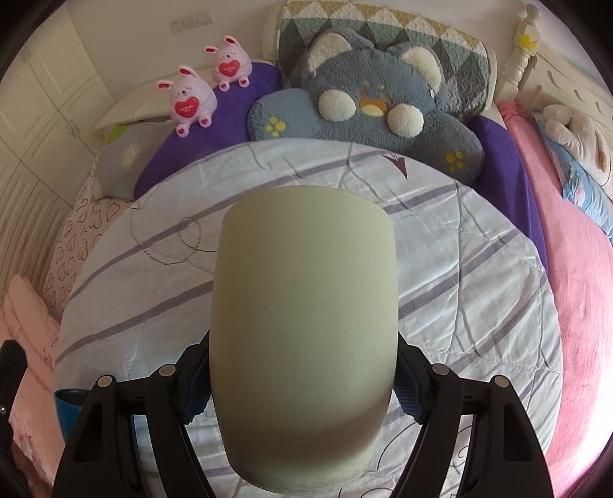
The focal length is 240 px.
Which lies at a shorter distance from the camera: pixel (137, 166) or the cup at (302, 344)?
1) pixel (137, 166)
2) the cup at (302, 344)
2
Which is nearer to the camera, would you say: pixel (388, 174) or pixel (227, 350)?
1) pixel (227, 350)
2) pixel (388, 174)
1
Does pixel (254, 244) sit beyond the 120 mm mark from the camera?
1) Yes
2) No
2
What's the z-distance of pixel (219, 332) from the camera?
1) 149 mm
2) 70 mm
2
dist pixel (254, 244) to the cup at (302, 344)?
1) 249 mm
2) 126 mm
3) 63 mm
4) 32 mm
4
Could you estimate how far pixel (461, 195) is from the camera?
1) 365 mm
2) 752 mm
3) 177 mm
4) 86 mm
3
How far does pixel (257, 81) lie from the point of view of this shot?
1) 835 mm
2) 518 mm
2
